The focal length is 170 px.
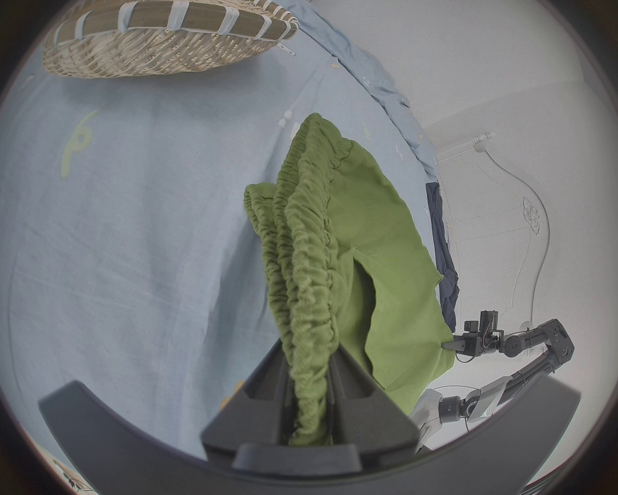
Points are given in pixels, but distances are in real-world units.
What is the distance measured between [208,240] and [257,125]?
113mm

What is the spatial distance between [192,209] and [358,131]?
0.31 metres

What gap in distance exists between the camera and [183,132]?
8.9 centimetres

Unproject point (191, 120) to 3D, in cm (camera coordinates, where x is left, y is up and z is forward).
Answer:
(8.9, 9.7, 9.2)

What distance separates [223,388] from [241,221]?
0.368 ft

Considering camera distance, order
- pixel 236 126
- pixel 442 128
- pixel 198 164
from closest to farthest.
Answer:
1. pixel 198 164
2. pixel 236 126
3. pixel 442 128

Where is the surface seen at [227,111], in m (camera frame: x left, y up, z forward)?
(0.070, 0.117, 0.112)

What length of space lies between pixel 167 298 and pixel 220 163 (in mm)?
95

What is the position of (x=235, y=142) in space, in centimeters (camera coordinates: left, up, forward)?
(5.8, 8.4, 11.4)

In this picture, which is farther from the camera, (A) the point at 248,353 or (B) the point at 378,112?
(B) the point at 378,112

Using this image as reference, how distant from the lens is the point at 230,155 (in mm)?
111

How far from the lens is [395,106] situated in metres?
0.48

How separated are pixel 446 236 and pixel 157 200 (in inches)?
44.69

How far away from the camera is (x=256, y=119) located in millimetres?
130

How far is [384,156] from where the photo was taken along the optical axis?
1.076 ft

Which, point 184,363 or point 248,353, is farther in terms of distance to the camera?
point 248,353

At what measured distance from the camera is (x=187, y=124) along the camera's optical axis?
0.09 metres

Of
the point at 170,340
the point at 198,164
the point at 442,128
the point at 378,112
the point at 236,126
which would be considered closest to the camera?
the point at 170,340

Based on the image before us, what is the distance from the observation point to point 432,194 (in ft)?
1.92

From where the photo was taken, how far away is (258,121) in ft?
0.43

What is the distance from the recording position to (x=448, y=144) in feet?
3.40

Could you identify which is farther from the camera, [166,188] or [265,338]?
[265,338]

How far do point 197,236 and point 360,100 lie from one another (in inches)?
19.25
